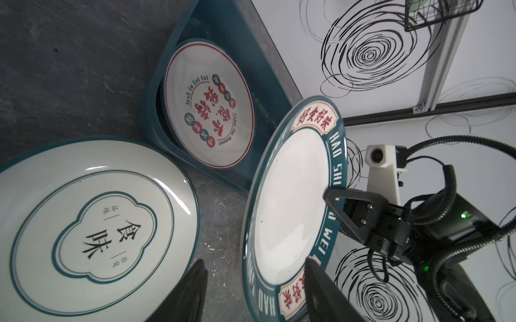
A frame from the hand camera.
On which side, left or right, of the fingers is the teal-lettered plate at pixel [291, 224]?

It's right for the teal-lettered plate at pixel [291, 224].

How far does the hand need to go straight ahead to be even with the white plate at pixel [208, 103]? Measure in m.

About 0.251m.

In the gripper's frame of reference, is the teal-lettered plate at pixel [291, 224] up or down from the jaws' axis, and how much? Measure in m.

Shift 0.054m down.

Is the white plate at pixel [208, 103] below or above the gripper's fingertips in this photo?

The white plate at pixel [208, 103] appears above the gripper's fingertips in the photo.

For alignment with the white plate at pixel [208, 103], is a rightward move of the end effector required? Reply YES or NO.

NO

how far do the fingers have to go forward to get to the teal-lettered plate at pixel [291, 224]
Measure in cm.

8.4cm along the approach axis.

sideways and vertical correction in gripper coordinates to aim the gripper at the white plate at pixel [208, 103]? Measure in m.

Shift 0.076m left and 0.037m up.

